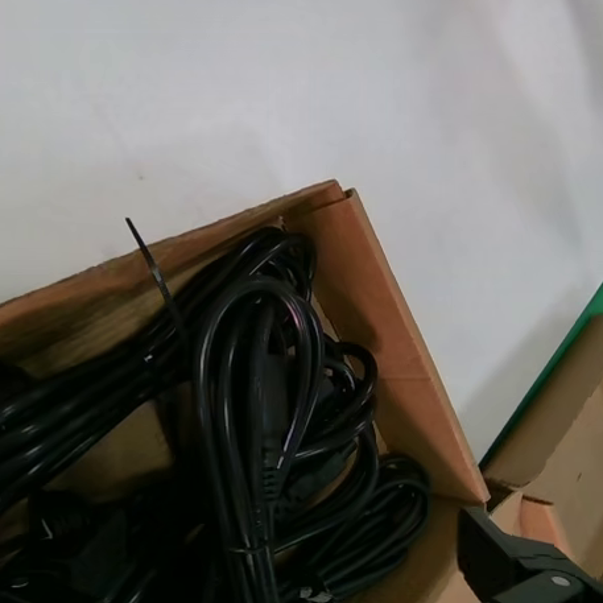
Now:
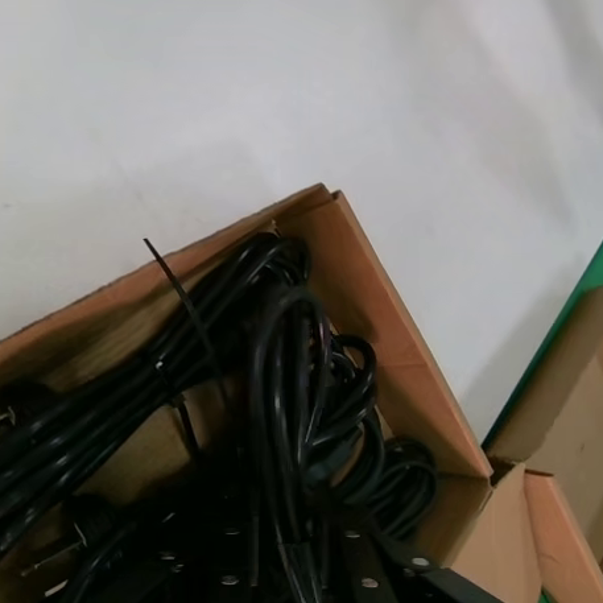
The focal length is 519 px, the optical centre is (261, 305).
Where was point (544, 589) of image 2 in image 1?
out of view
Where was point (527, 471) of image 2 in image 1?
[524, 498]
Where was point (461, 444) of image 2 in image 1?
[459, 465]
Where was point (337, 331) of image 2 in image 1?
[337, 338]
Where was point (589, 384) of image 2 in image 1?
[590, 412]
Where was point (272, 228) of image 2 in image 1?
[279, 224]
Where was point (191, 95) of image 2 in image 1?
[204, 76]
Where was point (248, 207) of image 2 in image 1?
[255, 199]
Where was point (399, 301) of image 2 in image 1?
[406, 309]
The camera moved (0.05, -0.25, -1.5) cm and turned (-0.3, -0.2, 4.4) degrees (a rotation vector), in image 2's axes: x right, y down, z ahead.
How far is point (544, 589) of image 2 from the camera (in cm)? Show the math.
Same point in image 1: out of view, so can't triangulate
Depth: about 38.1 cm
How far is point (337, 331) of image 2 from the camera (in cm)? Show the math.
Same point in image 1: (337, 338)
Lens distortion: small
With the camera's turn undone = (337, 338) rotated by (0.3, 0.2, -4.4) degrees = (341, 329)
Shift in x = 341 - 337 = 4 px, too small to triangulate
Depth: about 29.7 cm
